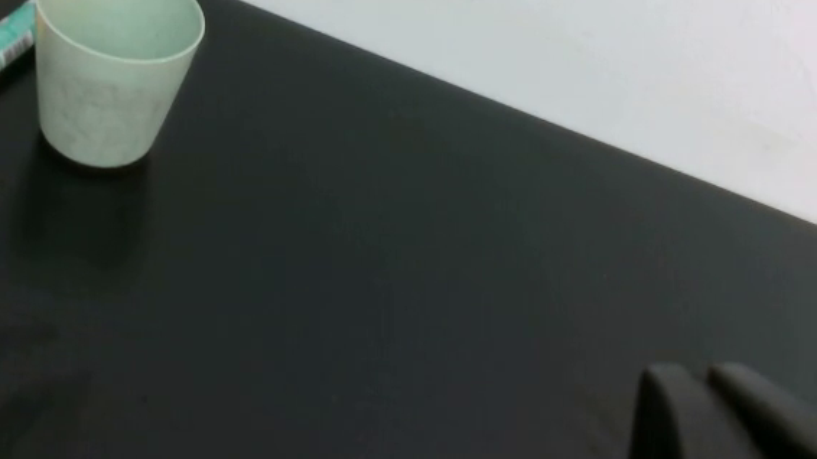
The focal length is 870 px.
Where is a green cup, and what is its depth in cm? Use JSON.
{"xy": [119, 25], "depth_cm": 47.7}
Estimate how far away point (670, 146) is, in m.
0.668
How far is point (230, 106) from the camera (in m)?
0.550
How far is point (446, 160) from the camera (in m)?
0.588
